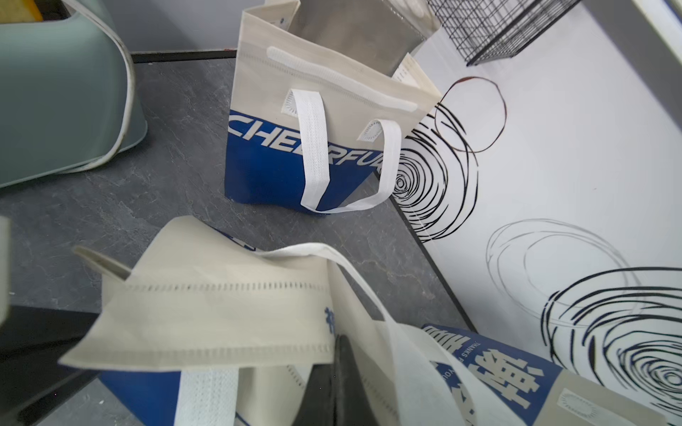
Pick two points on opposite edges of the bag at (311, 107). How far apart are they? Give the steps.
Physical size ≈ 19.1 cm
Endpoints: (232, 97), (417, 122)
Size in pixels = √((417 − 232)² + (122 − 97)²) = 187 px
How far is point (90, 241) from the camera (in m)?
0.290
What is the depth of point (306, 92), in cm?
20.9
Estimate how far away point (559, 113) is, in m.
0.340
